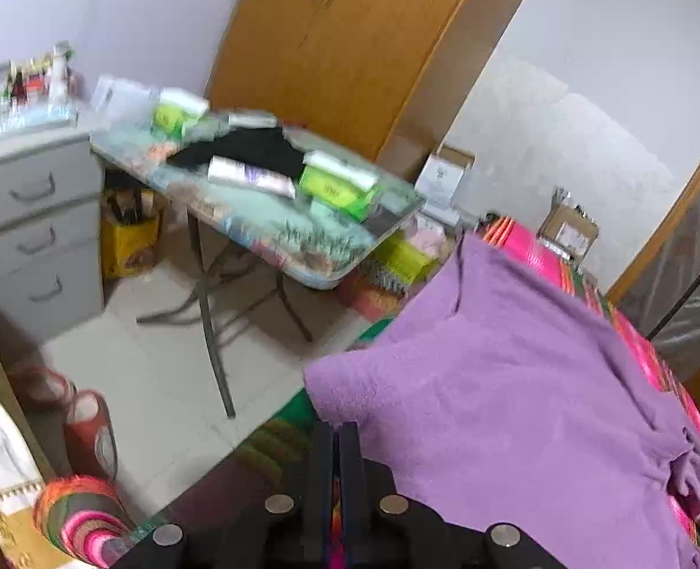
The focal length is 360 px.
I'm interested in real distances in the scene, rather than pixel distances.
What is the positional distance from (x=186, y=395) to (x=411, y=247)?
34.50 inches

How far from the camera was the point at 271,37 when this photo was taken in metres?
1.035

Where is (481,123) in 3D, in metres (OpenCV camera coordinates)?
(0.559, -0.702, 1.351)

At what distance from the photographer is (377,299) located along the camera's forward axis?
1314mm

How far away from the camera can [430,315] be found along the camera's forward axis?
0.758 ft

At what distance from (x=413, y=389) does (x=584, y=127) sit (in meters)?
1.506

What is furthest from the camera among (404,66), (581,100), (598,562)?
(581,100)

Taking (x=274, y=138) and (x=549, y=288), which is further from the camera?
(x=274, y=138)

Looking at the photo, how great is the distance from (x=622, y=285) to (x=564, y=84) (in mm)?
868

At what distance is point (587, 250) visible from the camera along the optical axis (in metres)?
1.171

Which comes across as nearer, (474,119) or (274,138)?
(274,138)

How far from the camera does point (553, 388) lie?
22.8 cm

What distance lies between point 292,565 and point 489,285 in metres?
0.299

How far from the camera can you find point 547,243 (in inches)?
48.63

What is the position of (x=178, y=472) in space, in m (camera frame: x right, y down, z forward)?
(-0.401, 0.424, 0.677)

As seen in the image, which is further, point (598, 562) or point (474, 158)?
point (474, 158)

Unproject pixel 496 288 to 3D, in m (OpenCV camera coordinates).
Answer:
(0.136, 0.001, 0.314)

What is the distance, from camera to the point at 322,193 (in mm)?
626

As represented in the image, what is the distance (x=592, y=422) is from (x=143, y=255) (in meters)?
1.191

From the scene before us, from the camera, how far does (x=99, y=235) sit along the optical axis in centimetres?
75.1

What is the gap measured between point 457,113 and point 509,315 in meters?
1.374

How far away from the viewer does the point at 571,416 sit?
0.214 m

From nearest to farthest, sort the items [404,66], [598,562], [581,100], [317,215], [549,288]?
[598,562] → [549,288] → [317,215] → [404,66] → [581,100]
